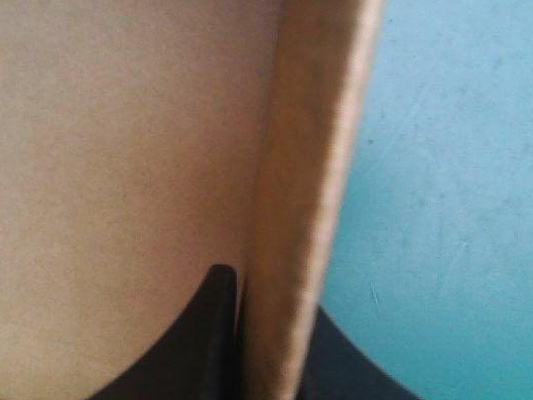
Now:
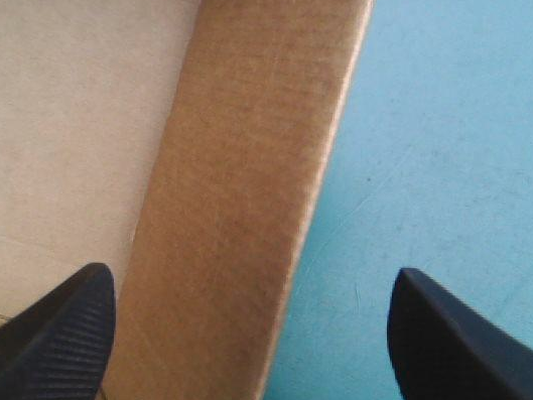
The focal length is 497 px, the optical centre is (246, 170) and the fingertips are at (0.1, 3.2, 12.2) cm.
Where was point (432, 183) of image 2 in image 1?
[461, 134]
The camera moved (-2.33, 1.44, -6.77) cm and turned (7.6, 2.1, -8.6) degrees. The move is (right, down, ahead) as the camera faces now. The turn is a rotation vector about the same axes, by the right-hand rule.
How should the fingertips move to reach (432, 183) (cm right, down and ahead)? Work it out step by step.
In image 1: (461, 134)
Lens distortion: small
Without the rotation = (461, 134) rotated by (-7.6, -2.1, 8.6) degrees = (438, 231)
Shift in y = 231 - 183 = 48 px
Pixels from centre = 231 - 170 = 61 px
Depth = (focal length · move down - pixels from centre · move ahead) / shift = (497 · 1.44 - 61 · (-6.77)) / 48 = (715.68 - (-412.97)) / 48 = 1128.65 / 48 = 23.5 cm
Right of the camera = (x - centre x) · depth / focal length = (432 - 246) · 23.5 / 497 = 8.8 cm
Down from the camera = (y - centre y) · depth / focal length = (183 - 170) · 23.5 / 497 = 0.6 cm
Offset = (right, down, depth) - fingertips = (8.8, 0.6, 23.5) - (0.1, 3.2, 12.2) = (8.7, -2.6, 11.3) cm
Between the fingers? no
